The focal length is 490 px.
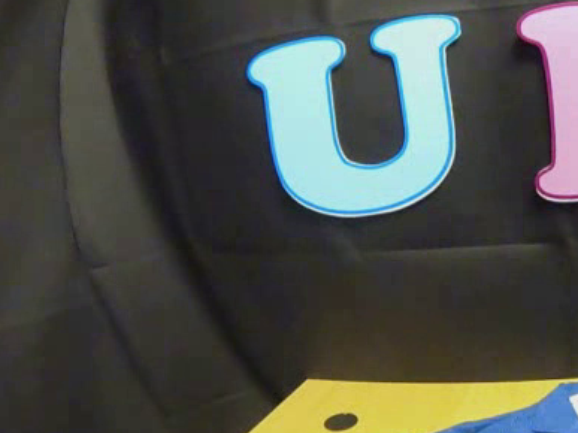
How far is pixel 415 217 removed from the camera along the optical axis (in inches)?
25.86

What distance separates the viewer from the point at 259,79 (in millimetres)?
739

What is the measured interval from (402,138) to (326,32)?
219 mm

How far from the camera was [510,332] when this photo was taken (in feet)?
2.050

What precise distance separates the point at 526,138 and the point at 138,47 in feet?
2.584

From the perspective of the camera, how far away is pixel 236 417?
0.907 metres

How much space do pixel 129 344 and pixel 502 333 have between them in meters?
0.677

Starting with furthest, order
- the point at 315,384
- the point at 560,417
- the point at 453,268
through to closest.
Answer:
the point at 315,384 → the point at 453,268 → the point at 560,417

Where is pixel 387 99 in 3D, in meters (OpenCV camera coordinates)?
(0.127, -0.183, 0.635)

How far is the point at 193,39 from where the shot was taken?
32.16 inches

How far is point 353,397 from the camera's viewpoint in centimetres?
72.4

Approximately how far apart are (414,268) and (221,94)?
0.460 metres

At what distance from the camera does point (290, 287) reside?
826 mm

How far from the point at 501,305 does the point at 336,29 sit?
51.9cm

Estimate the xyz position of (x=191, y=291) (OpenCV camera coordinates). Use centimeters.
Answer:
(-20.0, 15.7, 92.3)

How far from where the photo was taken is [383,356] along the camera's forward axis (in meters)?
0.769

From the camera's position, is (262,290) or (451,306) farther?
(262,290)

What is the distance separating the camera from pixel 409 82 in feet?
1.969

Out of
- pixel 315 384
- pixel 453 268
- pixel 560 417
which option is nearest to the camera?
pixel 560 417

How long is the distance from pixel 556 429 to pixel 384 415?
259 millimetres

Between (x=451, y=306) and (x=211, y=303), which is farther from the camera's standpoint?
(x=211, y=303)

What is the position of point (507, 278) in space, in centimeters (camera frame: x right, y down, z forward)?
(29.9, 9.9, 60.4)
